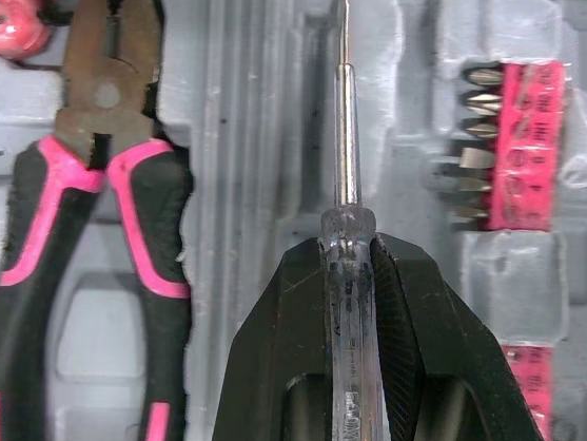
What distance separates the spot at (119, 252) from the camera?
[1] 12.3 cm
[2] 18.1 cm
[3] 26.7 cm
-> 1
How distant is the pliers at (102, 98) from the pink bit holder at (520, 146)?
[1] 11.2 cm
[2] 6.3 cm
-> 1
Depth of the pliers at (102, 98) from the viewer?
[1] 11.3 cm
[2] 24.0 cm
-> 1
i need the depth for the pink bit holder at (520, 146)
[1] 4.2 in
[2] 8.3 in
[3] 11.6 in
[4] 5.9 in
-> 1
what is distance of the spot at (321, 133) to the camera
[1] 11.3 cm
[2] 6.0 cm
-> 1
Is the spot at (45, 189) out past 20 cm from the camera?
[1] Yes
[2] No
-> 2
